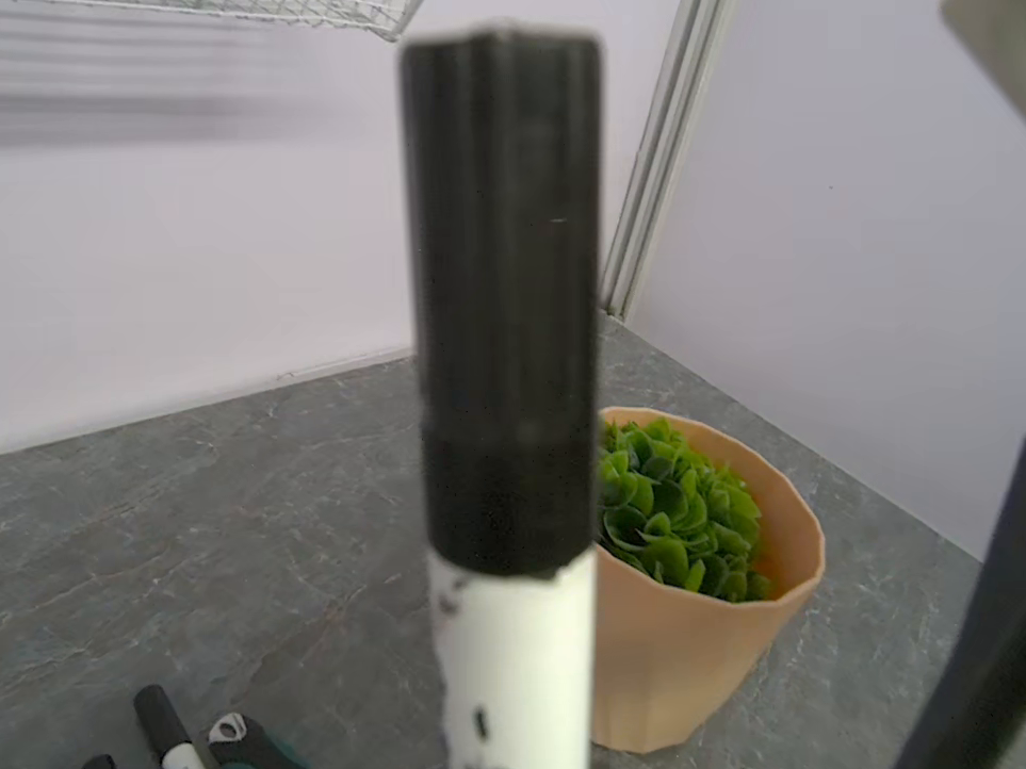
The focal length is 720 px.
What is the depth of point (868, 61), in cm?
63.7
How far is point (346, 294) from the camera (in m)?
0.61
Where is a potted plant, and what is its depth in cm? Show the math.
Location: (710, 528)
Edge pixels: (707, 716), (713, 429)
Size in the image = √((713 - 707)² + (716 - 429)²) = 287 px
True size ≈ 13.9 cm
Distance = focal length · true size / size in the image = 720 · 13.9 / 287 = 34.9 cm
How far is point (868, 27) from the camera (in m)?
0.63
